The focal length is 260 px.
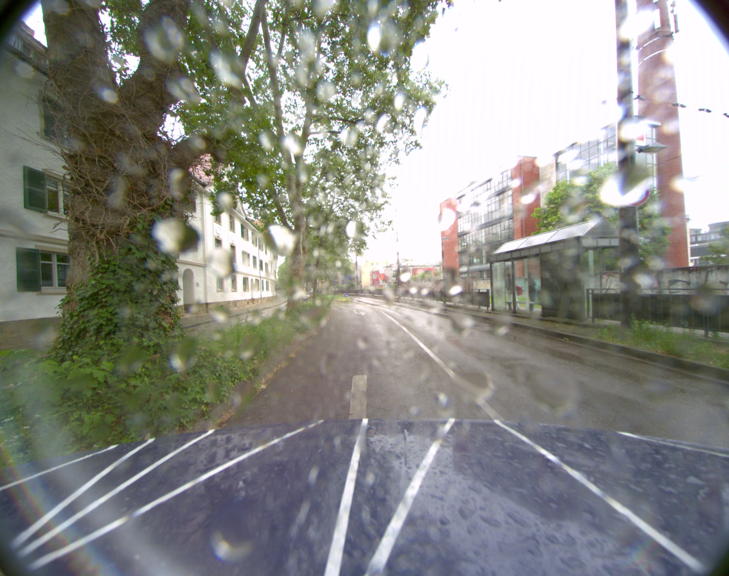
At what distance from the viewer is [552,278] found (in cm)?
859

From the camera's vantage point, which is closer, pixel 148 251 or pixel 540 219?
pixel 148 251

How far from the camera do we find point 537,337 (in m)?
7.71

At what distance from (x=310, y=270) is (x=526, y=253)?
62.9 feet

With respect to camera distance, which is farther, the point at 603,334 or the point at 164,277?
the point at 603,334

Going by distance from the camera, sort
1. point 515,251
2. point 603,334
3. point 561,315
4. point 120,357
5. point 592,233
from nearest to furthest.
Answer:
point 120,357, point 603,334, point 592,233, point 561,315, point 515,251

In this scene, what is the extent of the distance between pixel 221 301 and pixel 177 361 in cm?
2155

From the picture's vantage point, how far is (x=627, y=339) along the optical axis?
18.9ft

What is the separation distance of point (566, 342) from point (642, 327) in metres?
1.58

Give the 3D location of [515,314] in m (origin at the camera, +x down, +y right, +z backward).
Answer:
(0.95, 6.05, -10.38)

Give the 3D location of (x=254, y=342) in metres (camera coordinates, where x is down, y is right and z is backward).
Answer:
(1.18, -2.54, -5.82)

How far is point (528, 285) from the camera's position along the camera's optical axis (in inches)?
381

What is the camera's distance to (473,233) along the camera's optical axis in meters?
42.3

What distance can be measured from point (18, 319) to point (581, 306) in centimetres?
1844

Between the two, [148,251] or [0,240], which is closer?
[148,251]

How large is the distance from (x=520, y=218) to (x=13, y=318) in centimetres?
4155

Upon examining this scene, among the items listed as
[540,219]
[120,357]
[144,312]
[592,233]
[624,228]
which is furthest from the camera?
[540,219]

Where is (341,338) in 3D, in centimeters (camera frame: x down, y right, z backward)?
(160, -82, -856)

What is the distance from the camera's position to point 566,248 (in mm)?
7988

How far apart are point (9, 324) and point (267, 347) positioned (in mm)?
10477

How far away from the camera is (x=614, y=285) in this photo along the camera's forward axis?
591 inches

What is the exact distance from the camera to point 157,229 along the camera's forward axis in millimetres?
3287

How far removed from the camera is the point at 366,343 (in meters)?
7.57
